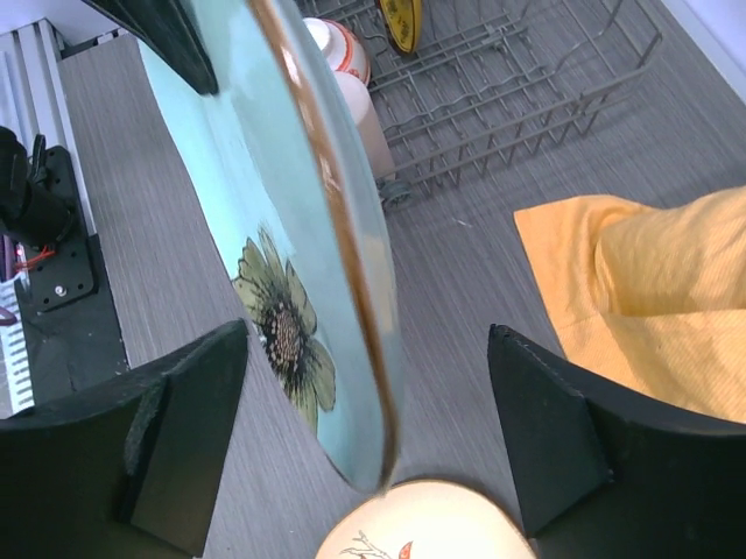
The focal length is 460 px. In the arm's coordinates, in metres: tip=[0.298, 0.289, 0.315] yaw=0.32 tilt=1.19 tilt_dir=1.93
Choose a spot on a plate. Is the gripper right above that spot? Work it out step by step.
Plate: pixel (428, 518)
Going straight down, the gripper lands at: (366, 333)
Error right in the picture ≈ 0.027 m
Error up in the picture ≈ -0.103 m
Picture right, in the arm's axes = (cos(yaw), sin(yaw)) = (cos(0.32), sin(0.32)) = (0.949, 0.315)
Picture up, in the arm's axes = (-sin(yaw), cos(yaw)) = (-0.315, 0.949)
Move = error right × picture right + error up × picture up = 0.027 × (0.949, 0.315) + (-0.103) × (-0.315, 0.949) = (0.058, -0.089) m
New position = tip + move = (0.298, 0.289) + (0.058, -0.089) = (0.356, 0.200) m
Distance to move = √(0.058² + (-0.089)²) = 0.106 m
Lined up (within 0.02 m)? 0.106 ≥ 0.02, so no
